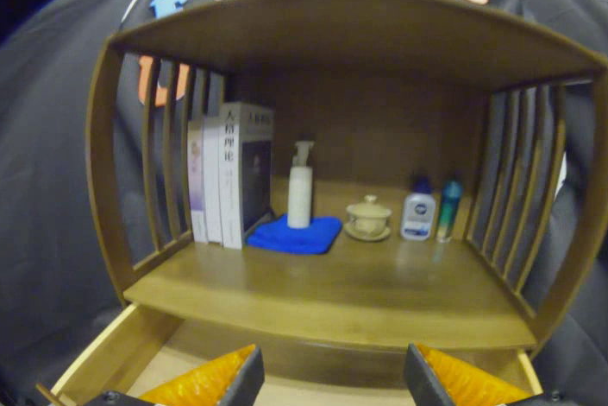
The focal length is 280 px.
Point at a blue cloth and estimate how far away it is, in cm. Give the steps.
Pixel: (275, 237)
Opposite edges: (253, 233), (336, 236)
Apparent size = sqrt((336 - 253)^2 + (236 - 233)^2) = 83 px
Real size: about 14.9 cm
Distance = focal length * real size / apparent size = 280 * 14.9 / 83 = 50.3 cm
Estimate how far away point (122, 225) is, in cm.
27.5
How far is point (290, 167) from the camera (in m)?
0.54
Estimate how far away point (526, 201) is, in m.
0.32
